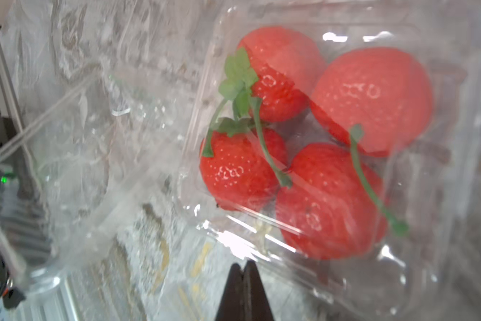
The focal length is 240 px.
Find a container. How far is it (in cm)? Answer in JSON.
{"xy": [385, 280], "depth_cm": 9.7}
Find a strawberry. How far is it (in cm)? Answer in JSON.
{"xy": [373, 90], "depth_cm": 8.9}
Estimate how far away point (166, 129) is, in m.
0.168
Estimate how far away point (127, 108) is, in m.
0.193
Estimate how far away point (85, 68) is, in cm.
23.3
